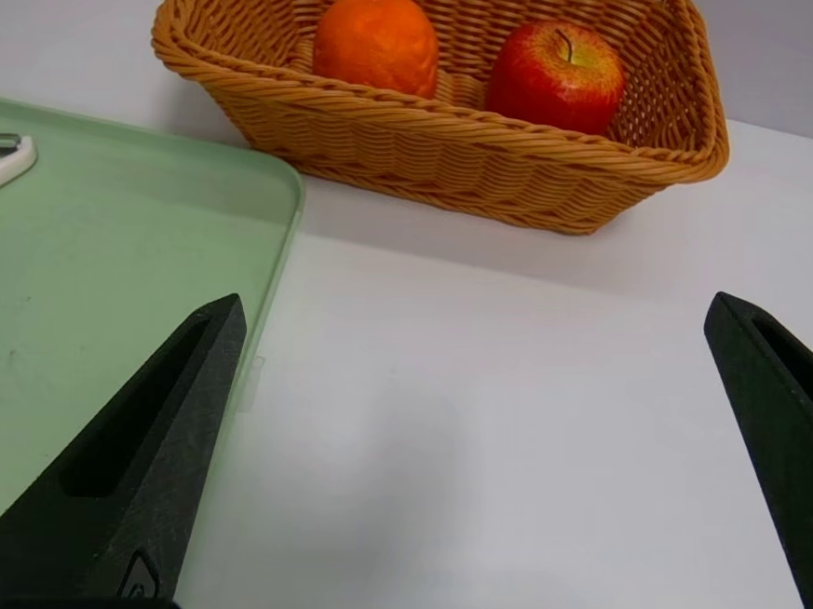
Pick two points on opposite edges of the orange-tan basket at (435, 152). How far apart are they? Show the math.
Real span ≈ 26.2 cm
Edge pixels: (228, 116), (723, 116)
Span in pixels = 723 − 228 = 495 px
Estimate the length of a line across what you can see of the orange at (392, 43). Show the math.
Real span ≈ 6.7 cm
Edge pixels: (317, 30), (437, 52)
Span in pixels = √((437 − 317)² + (52 − 30)²) = 122 px
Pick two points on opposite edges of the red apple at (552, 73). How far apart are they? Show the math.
Real span ≈ 7.3 cm
Edge pixels: (496, 59), (623, 91)
Span in pixels = √((623 − 496)² + (91 − 59)²) = 131 px
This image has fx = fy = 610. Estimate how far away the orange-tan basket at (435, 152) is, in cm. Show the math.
Depth = focal length × real span ÷ span in pixels = 610 × 26.2 ÷ 495 = 32.3 cm
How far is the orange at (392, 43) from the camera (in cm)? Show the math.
Depth = focal length × real span ÷ span in pixels = 610 × 6.7 ÷ 122 = 33.5 cm
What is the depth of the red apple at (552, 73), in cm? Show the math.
Depth = focal length × real span ÷ span in pixels = 610 × 7.3 ÷ 131 = 34.0 cm
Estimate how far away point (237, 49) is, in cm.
35.1
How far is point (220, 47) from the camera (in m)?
0.33
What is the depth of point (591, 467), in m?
0.29
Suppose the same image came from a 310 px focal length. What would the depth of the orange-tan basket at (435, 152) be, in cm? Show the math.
Depth = focal length × real span ÷ span in pixels = 310 × 26.2 ÷ 495 = 16.4 cm
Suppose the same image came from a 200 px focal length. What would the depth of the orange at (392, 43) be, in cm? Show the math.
Depth = focal length × real span ÷ span in pixels = 200 × 6.7 ÷ 122 = 11.0 cm
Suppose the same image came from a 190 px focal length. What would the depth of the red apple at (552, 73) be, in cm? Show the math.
Depth = focal length × real span ÷ span in pixels = 190 × 7.3 ÷ 131 = 10.6 cm
